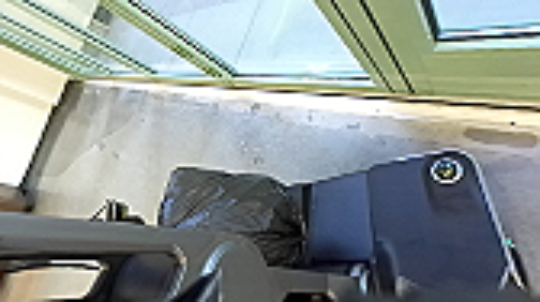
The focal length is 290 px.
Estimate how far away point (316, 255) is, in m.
0.772
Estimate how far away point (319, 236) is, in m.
0.789
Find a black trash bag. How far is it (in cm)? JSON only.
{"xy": [239, 204], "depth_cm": 57.7}
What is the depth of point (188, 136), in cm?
172.8
